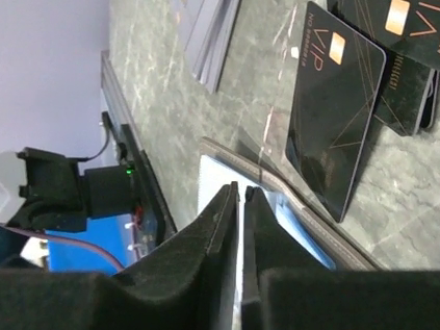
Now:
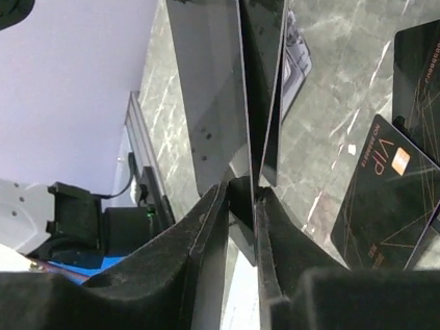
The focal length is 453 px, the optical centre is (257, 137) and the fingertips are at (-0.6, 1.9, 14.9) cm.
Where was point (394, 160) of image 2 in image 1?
[331, 49]
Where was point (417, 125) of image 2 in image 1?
[350, 2]
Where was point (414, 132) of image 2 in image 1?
[347, 11]
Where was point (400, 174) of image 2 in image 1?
[339, 63]
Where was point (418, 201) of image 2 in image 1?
[359, 89]
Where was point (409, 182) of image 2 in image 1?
[348, 70]
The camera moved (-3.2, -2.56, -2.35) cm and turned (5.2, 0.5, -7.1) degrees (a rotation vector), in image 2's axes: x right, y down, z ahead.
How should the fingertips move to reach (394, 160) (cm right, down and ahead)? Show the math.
In image 1: (331, 49)
Lens distortion: small
Without the rotation = (331, 49) rotated by (-5.2, -0.5, 7.1) degrees = (334, 100)
Shift in x = 334 − 394 = -60 px
Pixels from centre = 334 − 257 = 77 px
Depth = (focal length × move right − pixels from centre × move ahead) / shift = (453 × (-3.2) − 77 × (-2.35)) / (-60) = (-1449.6 − (-180.95)) / (-60) = -1268.65 / (-60) = 21.1 cm
Right of the camera = (x − centre x) × depth / focal length = (394 − 257) × 21.1 / 453 = 6.4 cm
Down from the camera = (y − centre y) × depth / focal length = (160 − 137) × 21.1 / 453 = 1.1 cm
Offset = (right, down, depth) − fingertips = (6.4, 1.1, 21.1) − (-0.6, 1.9, 14.9) = (7.0, -0.8, 6.2) cm
Would the fingertips close on that exact spot? no
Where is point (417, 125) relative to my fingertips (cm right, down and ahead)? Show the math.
In image 1: (350, 2)
Lens distortion: small
Without the rotation = (350, 2) rotated by (-5.2, -0.5, 7.1) degrees = (357, 58)
Shift in y = 58 − 125 = -67 px
Pixels from centre = 58 − 137 = -79 px
Depth = (focal length × move down − pixels from centre × move ahead) / shift = (453 × (-2.56) − (-79) × (-2.35)) / (-67) = (-1159.68 − 185.65) / (-67) = -1345.33 / (-67) = 20.1 cm
Right of the camera = (x − centre x) × depth / focal length = (417 − 257) × 20.1 / 453 = 7.1 cm
Down from the camera = (y − centre y) × depth / focal length = (125 − 137) × 20.1 / 453 = -0.5 cm
Offset = (right, down, depth) − fingertips = (7.1, -0.5, 20.1) − (-0.6, 1.9, 14.9) = (7.7, -2.4, 5.2) cm
Would the fingertips close on that exact spot? no
